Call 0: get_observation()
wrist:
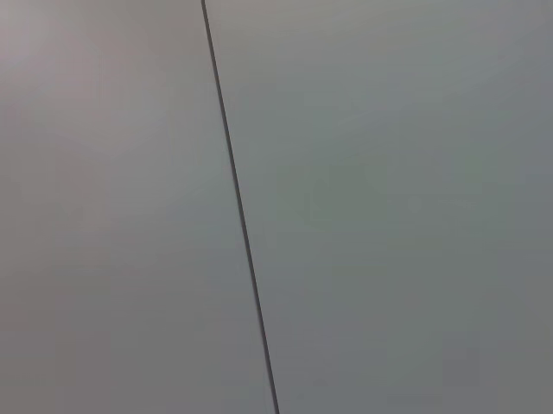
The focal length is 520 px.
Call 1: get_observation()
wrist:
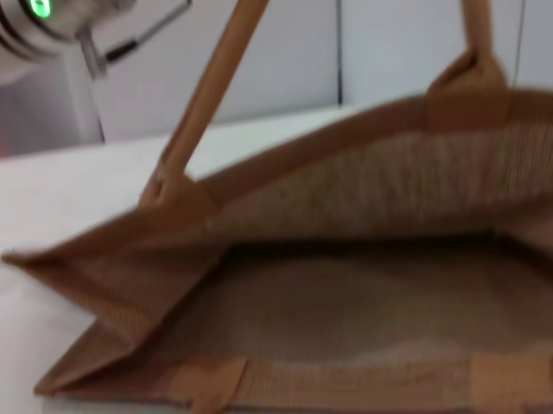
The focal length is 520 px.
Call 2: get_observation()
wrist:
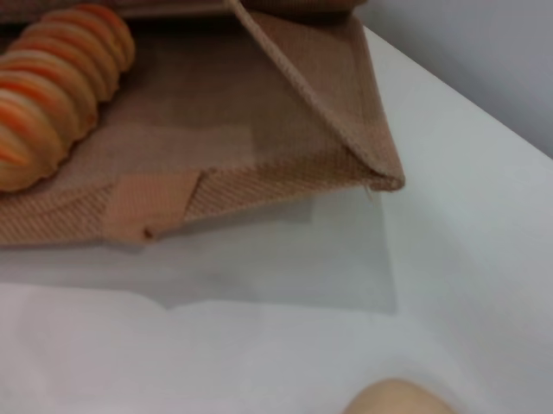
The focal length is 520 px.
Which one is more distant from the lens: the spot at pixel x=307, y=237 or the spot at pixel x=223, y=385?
the spot at pixel x=307, y=237
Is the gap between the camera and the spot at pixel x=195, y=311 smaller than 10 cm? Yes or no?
no
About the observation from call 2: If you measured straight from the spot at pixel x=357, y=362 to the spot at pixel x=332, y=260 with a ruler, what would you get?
approximately 5.3 cm
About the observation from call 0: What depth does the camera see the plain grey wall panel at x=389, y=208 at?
approximately 45.3 cm
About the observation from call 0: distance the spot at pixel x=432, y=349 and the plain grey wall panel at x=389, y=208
approximately 12.1 cm
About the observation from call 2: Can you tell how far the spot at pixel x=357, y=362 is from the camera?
approximately 22.6 cm
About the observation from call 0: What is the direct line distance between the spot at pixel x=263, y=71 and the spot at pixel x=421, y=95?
approximately 15.6 cm
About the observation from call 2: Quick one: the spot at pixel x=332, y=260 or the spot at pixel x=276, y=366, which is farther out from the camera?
the spot at pixel x=332, y=260
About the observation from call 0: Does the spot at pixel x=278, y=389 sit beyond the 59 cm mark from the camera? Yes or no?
no
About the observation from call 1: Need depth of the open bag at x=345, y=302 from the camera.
approximately 36.7 cm
